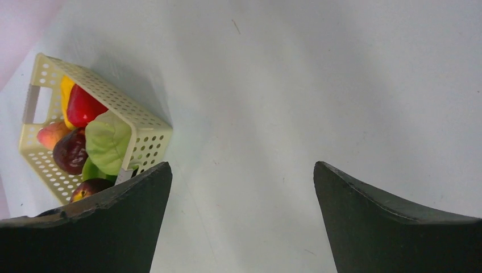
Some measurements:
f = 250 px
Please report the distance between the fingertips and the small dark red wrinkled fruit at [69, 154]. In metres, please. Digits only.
0.413

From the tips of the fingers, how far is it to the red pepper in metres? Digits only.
0.369

